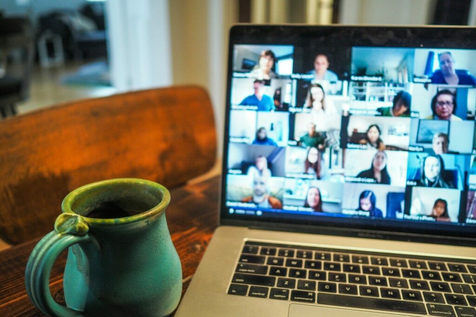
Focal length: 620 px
What is the length of the shift key at pixel (254, 279) at its widest or tallest, whichever is longer?
[A] 8.1 centimetres
[B] 3.8 centimetres
B
Compare the mug rim at pixel (122, 219) with the shift key at pixel (254, 279): which one is closer to the camera?
[A] the shift key
[B] the mug rim
B
Now find how far the shift key at pixel (254, 279) is from the keyboard key at pixel (372, 303).
[A] 10.5 centimetres
[B] 7.1 centimetres
A
Need the keyboard key at pixel (372, 303)'s length.
[A] 24.3 centimetres
[B] 9.3 centimetres
[C] 15.0 centimetres
B
